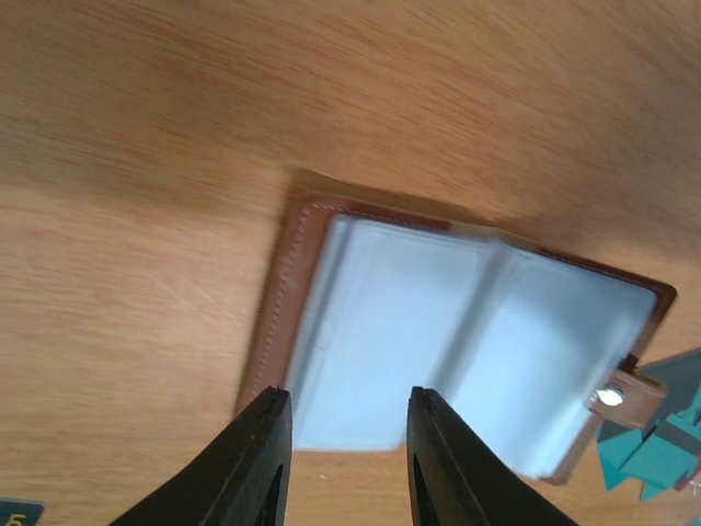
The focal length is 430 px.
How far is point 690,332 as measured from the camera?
255 millimetres

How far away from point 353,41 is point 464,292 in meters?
0.09

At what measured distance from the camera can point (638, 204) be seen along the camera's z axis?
0.632 ft

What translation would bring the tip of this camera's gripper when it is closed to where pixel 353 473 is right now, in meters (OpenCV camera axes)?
(0.002, 0.066, 0.105)

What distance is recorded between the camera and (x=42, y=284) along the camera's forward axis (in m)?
0.12

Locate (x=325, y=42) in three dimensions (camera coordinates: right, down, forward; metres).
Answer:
(-0.006, -0.061, 0.120)

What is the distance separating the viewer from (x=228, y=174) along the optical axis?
0.413 ft

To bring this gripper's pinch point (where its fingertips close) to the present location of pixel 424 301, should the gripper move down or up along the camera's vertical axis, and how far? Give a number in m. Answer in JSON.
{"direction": "up", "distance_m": 0.019}

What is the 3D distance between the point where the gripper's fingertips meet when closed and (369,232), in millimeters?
59

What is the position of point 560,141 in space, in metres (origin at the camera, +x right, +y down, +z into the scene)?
(0.082, -0.045, 0.163)

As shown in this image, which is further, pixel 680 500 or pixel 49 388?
pixel 680 500

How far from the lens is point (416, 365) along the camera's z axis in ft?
0.54

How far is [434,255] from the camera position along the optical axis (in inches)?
5.73

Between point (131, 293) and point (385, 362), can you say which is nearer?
point (131, 293)

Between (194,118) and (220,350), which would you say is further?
(220,350)

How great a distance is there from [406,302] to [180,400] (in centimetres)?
8.7

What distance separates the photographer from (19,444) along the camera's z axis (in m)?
0.14

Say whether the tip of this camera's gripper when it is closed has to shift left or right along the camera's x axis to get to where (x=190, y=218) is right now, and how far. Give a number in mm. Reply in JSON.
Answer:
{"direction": "left", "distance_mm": 47}

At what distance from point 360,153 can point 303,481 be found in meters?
0.14

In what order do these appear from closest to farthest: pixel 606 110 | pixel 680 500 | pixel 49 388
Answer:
pixel 49 388
pixel 606 110
pixel 680 500

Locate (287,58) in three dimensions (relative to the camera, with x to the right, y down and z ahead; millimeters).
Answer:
(-17, -56, 119)

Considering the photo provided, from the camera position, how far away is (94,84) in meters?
0.11

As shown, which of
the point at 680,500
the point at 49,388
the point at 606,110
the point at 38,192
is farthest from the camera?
the point at 680,500

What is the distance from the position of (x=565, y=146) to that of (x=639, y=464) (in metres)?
0.26

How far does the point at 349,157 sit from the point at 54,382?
117 mm

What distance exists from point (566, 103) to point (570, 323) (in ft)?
0.28

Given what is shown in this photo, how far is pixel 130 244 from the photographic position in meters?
0.12
